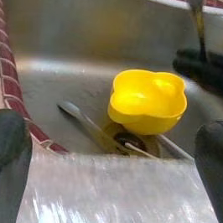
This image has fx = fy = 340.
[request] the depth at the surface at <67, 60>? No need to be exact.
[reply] 20 inches
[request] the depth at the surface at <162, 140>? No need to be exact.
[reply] 19 inches
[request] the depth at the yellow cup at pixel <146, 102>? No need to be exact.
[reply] 19 inches
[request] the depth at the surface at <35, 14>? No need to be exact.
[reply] 17 inches
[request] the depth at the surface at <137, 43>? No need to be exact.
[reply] 21 inches
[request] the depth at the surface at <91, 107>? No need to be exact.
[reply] 19 inches
